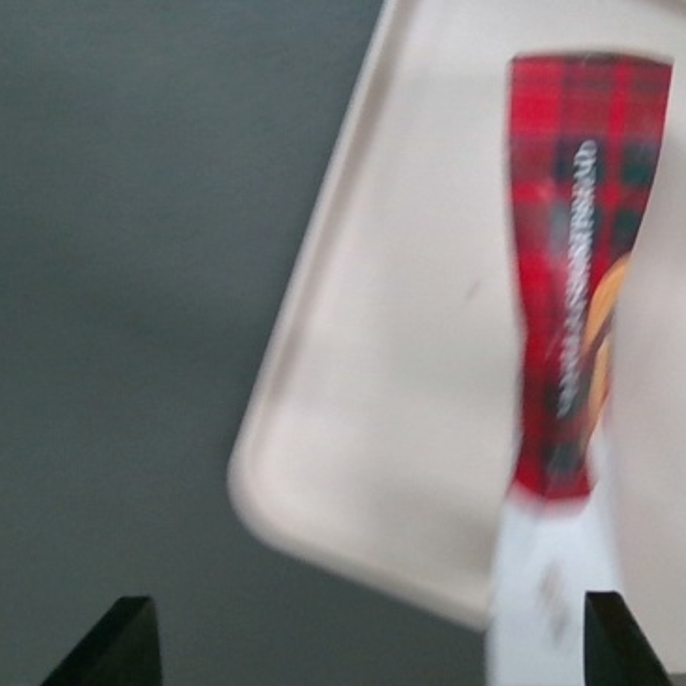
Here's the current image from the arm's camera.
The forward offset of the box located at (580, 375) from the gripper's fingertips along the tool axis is 91 mm.
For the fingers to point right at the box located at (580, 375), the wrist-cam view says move up.
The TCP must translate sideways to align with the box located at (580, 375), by 67 mm to the right.
